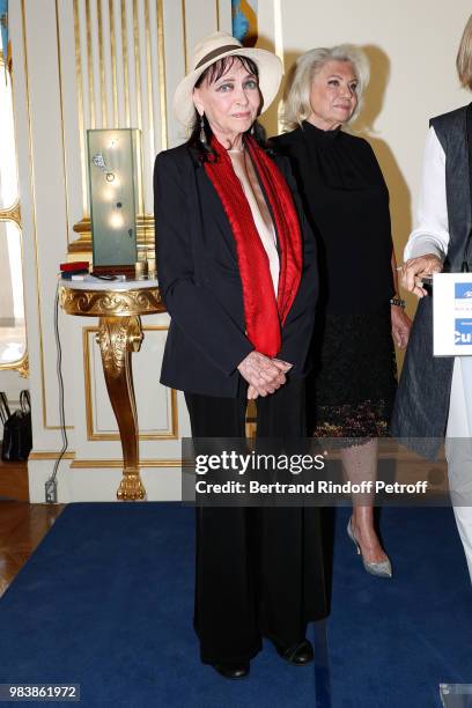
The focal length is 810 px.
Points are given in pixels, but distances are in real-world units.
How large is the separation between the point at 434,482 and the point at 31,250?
2005 millimetres

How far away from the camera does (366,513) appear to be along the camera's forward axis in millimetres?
2773

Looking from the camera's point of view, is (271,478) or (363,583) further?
(363,583)

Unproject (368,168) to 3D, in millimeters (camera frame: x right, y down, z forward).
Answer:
(422, -591, 2580)

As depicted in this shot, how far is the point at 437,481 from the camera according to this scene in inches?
140

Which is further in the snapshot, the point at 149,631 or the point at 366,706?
the point at 149,631

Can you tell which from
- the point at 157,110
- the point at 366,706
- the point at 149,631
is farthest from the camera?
the point at 157,110

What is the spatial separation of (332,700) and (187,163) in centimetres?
137

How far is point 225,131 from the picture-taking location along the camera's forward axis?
199cm

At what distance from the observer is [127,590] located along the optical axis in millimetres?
2633

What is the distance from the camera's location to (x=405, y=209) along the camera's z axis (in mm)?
3748

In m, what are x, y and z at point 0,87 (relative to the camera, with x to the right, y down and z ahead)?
(-1.07, -1.22, 3.70)

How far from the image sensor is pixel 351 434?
2.62m

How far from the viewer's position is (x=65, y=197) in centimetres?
336

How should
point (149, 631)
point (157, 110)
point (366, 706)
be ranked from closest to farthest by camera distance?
point (366, 706)
point (149, 631)
point (157, 110)

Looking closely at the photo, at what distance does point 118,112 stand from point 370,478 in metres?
1.77

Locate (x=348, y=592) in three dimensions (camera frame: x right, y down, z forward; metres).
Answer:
(0.36, 0.76, 2.58)

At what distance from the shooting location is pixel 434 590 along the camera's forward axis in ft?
8.50

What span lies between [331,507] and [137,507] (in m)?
0.82

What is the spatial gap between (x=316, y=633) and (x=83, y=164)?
2.04m

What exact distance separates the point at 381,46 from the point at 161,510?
2.23 meters

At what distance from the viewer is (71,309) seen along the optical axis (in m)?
3.02
